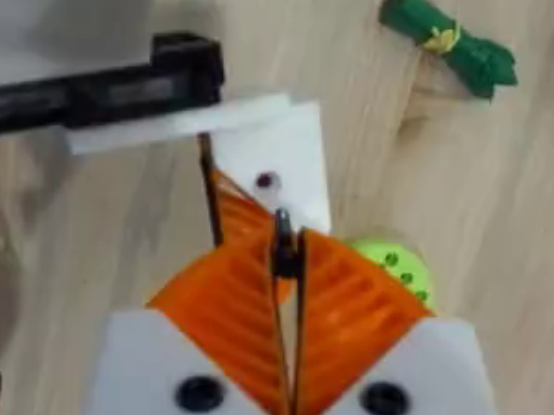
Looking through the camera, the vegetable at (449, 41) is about 42 centimeters away.
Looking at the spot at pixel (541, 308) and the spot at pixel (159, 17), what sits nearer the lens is the spot at pixel (159, 17).
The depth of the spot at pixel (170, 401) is 14 centimeters.
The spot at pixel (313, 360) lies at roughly 15 centimeters from the camera.
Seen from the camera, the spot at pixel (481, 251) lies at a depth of 49 centimeters.
